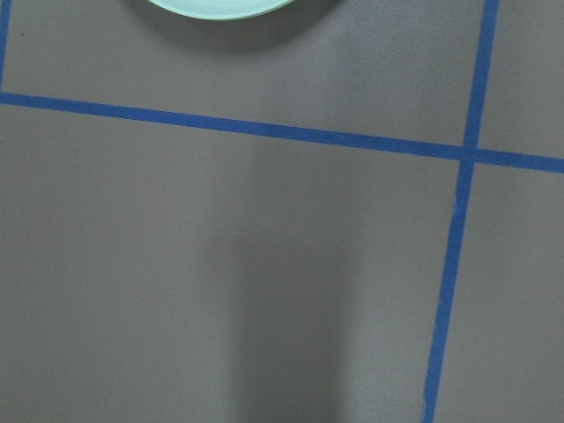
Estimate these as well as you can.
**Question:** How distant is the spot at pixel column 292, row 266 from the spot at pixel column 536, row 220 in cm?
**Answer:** 18.2cm.

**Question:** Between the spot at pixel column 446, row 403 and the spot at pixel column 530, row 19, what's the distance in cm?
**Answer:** 28.8cm.

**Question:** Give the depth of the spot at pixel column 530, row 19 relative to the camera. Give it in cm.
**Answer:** 29.0cm.

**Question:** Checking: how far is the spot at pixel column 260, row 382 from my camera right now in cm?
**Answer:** 32.9cm.

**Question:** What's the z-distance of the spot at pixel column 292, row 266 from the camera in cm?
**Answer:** 32.3cm.

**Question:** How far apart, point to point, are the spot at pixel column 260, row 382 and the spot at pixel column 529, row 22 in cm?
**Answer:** 33.9cm.

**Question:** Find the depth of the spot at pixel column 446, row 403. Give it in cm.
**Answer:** 30.5cm.

